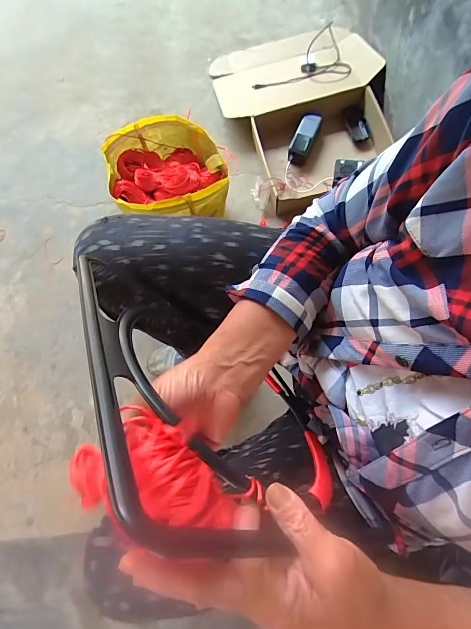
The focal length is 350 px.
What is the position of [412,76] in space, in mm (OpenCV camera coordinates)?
(398, -534, 793)

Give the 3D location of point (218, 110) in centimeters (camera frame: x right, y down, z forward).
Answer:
(-5.0, -58.7, 101.7)

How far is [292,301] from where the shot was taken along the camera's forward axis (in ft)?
1.160

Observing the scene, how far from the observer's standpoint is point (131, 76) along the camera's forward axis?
3.385ft

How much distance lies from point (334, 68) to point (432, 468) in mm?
991

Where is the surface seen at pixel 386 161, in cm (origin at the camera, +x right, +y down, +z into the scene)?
(13.1, -13.3, 30.7)

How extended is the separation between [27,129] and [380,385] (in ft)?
3.967

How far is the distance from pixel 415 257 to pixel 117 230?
0.347m

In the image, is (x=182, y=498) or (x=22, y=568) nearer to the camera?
(x=182, y=498)

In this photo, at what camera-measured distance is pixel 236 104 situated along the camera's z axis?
1004mm

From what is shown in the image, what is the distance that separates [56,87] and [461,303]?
1.254 meters

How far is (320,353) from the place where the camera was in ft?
1.267

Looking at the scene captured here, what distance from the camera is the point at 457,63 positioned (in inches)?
25.59

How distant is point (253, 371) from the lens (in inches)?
13.11

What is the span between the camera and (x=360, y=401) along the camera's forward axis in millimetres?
354

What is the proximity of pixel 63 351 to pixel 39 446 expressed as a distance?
233 millimetres

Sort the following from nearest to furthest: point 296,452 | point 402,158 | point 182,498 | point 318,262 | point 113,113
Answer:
1. point 182,498
2. point 402,158
3. point 318,262
4. point 296,452
5. point 113,113

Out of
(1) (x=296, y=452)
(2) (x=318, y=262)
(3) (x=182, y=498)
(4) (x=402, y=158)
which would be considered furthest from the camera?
(1) (x=296, y=452)

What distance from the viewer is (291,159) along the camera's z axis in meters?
0.926

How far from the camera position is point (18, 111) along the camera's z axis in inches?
39.80

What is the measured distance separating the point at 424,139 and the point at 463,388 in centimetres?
19.5

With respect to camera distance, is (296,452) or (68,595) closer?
(296,452)

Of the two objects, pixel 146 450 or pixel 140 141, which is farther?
pixel 140 141
